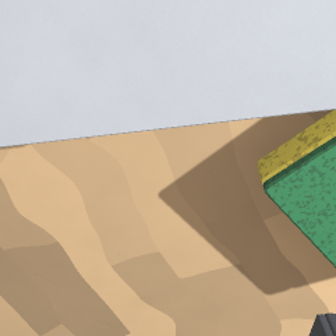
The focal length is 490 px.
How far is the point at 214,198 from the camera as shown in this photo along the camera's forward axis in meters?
0.272

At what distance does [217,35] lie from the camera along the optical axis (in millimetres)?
159

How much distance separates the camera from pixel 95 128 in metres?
0.174

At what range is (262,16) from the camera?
0.156m

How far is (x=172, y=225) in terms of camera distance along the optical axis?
28.2 centimetres

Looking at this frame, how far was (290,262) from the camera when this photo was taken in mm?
299

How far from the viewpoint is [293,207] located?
24.4 centimetres
